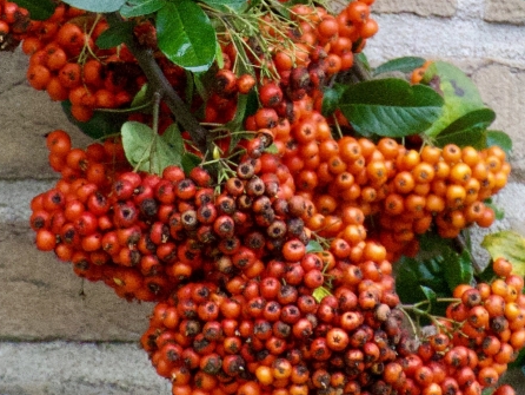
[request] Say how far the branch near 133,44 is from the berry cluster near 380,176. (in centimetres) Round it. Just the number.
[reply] 16
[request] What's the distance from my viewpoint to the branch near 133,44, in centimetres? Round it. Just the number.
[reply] 83
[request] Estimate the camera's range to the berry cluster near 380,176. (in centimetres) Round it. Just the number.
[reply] 86
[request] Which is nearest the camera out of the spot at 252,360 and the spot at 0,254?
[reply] spot at 252,360
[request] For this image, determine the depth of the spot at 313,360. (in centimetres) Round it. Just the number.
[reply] 79
